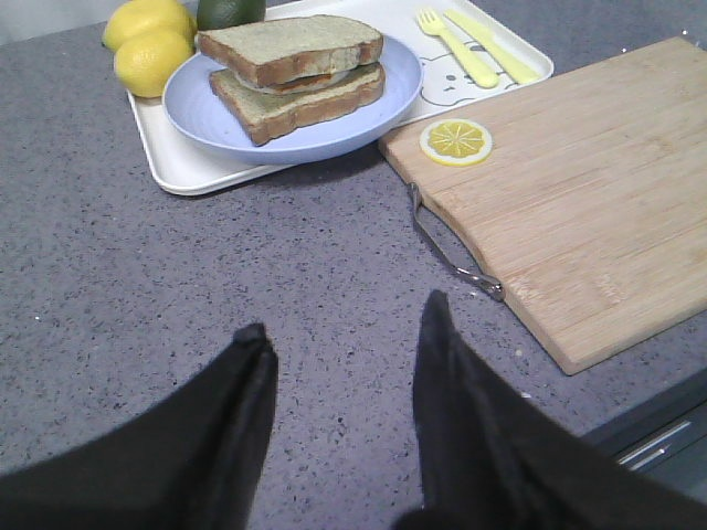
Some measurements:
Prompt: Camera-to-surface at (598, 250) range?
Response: 35.1 centimeters

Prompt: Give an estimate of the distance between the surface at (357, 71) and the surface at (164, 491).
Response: 45.6 centimeters

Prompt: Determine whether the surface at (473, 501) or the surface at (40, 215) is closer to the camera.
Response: the surface at (473, 501)

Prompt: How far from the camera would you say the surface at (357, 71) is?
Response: 48.0 centimeters

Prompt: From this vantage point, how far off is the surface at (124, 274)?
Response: 37.8 centimeters

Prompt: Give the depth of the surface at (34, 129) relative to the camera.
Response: 50.1 centimeters

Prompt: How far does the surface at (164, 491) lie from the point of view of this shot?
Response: 6.1 centimeters

